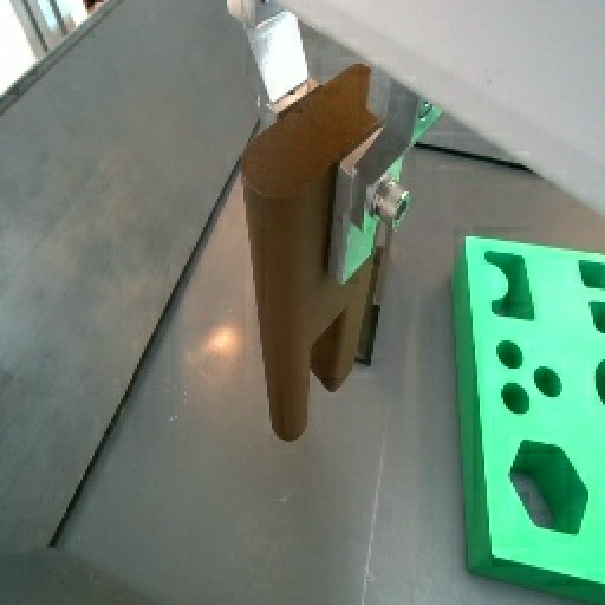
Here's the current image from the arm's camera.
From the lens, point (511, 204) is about 47.0 cm away.
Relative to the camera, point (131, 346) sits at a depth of 37.2 cm.
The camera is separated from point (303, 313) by 16.5 cm.
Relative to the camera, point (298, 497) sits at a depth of 31.7 cm.
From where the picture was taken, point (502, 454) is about 27.6 cm away.
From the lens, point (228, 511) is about 31.4 cm away.
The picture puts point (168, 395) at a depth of 36.7 cm.
